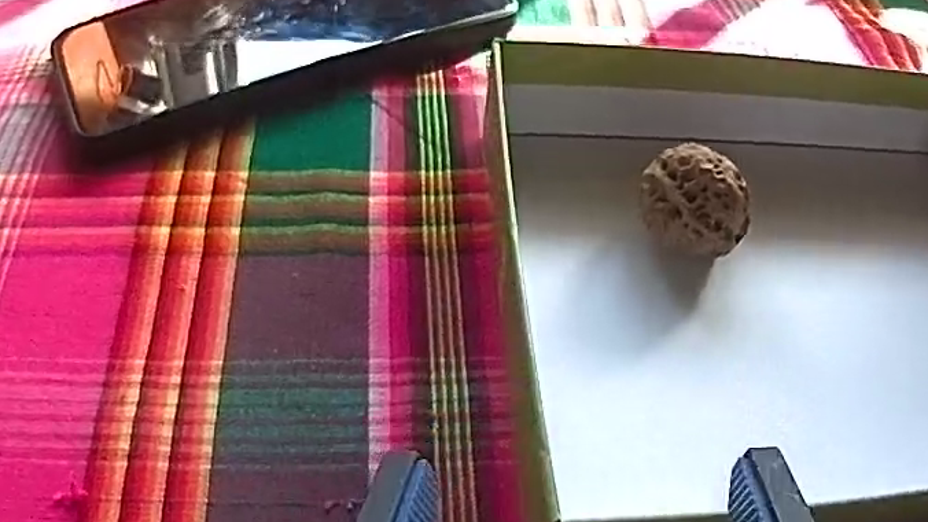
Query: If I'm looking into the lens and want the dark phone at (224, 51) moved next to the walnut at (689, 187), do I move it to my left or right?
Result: left
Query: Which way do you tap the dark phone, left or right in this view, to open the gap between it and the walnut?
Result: left
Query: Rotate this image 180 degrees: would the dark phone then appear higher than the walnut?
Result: no
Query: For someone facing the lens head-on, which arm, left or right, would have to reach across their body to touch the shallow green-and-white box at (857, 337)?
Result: right
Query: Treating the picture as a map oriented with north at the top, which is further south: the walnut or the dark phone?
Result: the walnut
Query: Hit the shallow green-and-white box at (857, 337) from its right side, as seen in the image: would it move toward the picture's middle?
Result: yes
